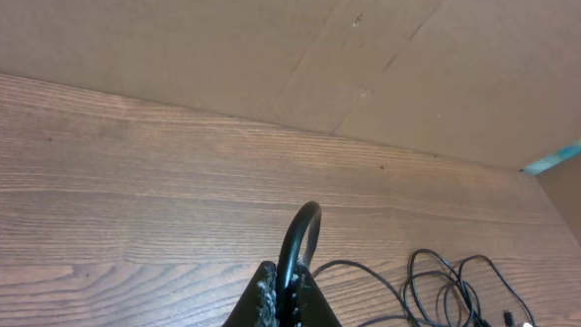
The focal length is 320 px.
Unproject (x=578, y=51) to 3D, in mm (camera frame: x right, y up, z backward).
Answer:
(512, 198, -569)

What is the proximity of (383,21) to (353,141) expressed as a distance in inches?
10.42

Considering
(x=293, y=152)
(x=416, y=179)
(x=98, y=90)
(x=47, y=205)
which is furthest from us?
(x=416, y=179)

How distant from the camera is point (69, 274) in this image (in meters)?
0.33

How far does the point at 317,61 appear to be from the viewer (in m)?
0.49

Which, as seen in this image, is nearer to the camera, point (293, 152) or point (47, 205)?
point (47, 205)

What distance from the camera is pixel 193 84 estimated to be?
1.602 feet

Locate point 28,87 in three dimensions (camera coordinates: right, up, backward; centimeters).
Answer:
(-34.9, 10.1, -42.2)

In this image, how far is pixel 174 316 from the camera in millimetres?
350

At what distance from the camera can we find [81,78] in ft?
1.47

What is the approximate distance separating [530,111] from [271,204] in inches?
24.26

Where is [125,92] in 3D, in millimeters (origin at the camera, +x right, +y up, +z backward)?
(-247, 107, -479)

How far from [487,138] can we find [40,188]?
865 mm

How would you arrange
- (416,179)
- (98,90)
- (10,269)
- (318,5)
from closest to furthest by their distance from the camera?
(10,269) < (318,5) < (98,90) < (416,179)

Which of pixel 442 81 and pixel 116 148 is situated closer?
pixel 116 148

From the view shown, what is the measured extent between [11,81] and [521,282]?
3.104 feet

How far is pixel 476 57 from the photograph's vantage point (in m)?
0.54

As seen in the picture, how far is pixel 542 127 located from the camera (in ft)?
2.52

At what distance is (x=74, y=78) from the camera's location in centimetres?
44.5

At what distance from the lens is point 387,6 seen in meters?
0.43

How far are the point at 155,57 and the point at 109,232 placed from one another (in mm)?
239

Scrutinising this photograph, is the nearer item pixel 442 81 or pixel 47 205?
pixel 47 205

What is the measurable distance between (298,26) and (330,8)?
0.05 metres
